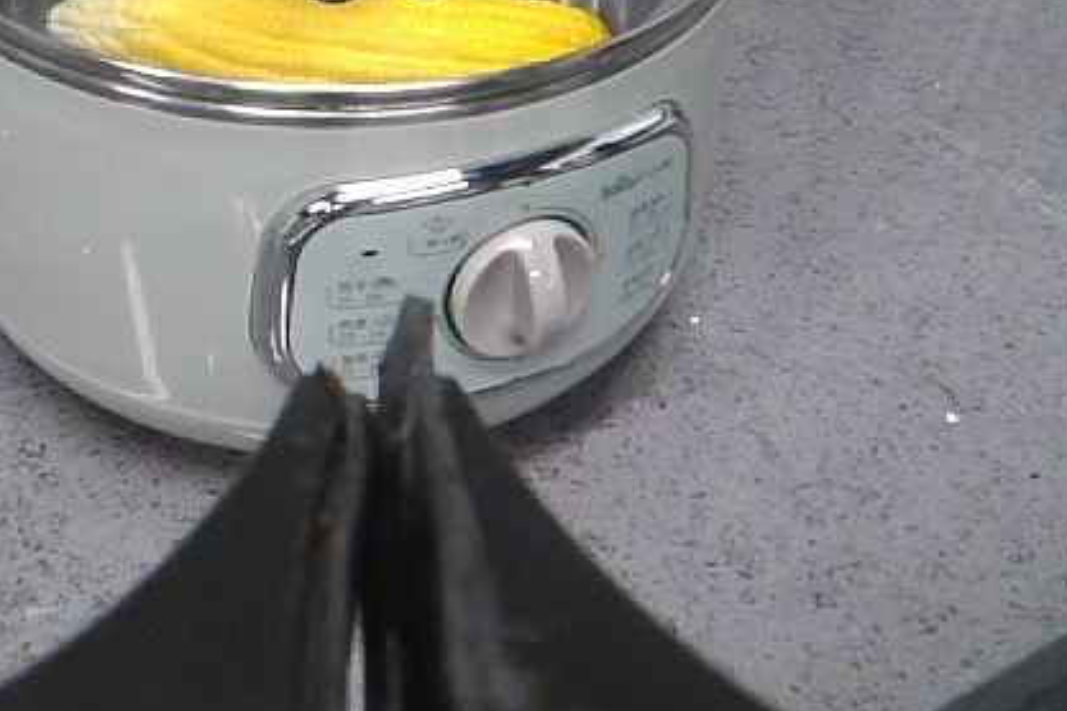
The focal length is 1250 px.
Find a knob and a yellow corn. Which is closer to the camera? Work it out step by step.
Knob: at (520, 290), depth: about 29.7 cm
Yellow corn: at (241, 26), depth: about 38.3 cm
Comparison: 29.7 < 38.3
Answer: knob
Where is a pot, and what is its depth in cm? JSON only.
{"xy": [190, 239], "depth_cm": 29.2}
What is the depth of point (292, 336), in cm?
29.9
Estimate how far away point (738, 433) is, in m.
0.38
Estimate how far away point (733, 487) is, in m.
0.36
